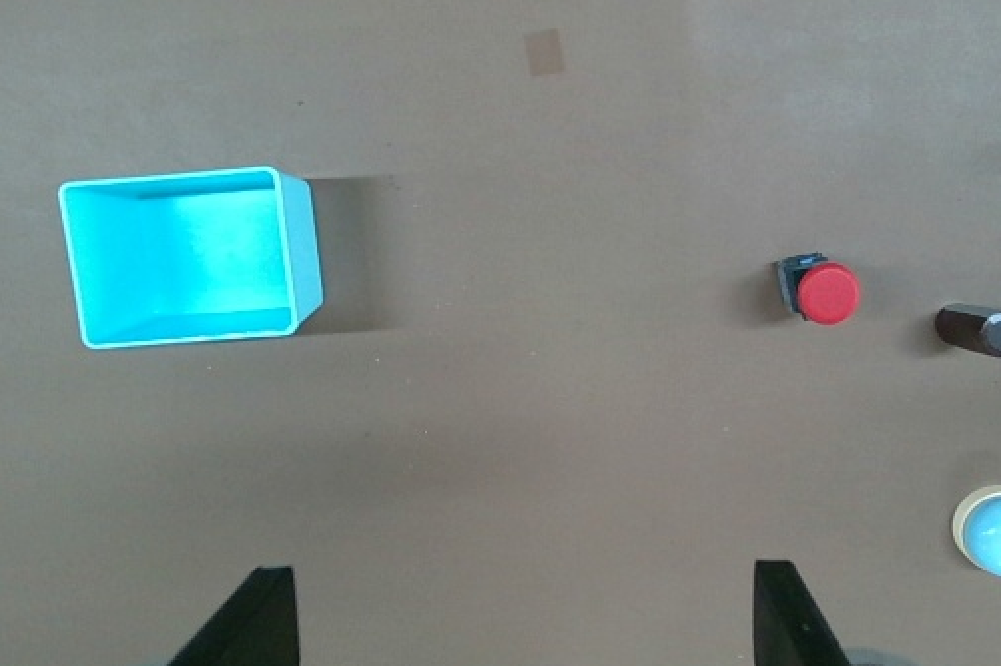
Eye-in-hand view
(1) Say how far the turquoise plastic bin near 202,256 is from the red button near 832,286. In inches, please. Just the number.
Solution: 17.3
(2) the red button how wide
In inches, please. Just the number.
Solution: 1.5
